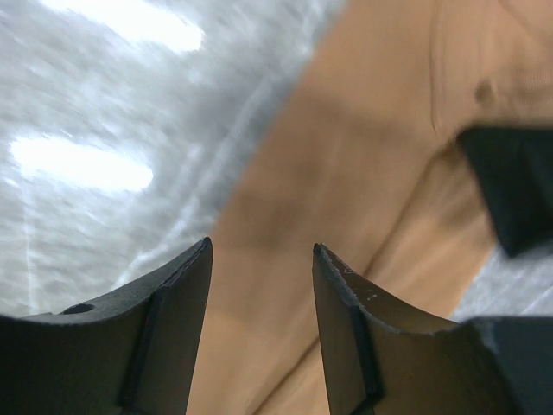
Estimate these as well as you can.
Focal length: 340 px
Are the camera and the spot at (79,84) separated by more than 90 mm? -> Yep
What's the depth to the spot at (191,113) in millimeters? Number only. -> 176
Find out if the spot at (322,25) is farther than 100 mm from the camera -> Yep
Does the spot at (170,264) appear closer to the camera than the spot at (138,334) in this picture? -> Nope
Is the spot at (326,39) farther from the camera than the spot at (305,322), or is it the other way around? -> spot at (305,322)
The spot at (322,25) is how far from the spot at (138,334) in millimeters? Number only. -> 167
